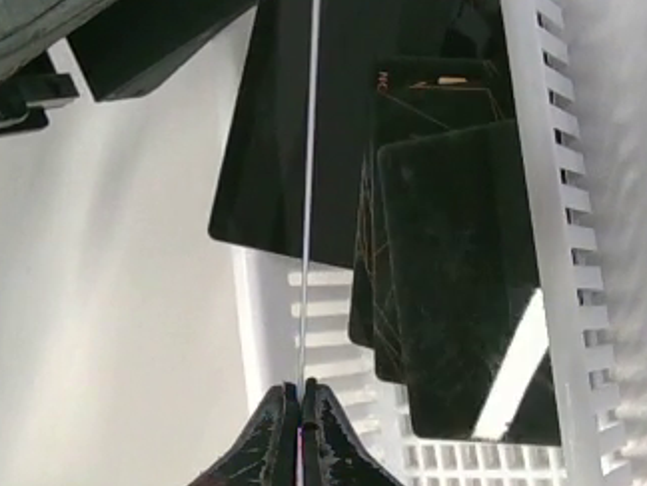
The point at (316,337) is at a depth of 24.3 cm.
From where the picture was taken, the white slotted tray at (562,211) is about 16.8 cm away.
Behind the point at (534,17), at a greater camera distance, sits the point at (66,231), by 22.5 cm.
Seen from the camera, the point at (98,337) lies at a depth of 37.5 cm.
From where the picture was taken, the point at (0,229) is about 46.0 cm away.
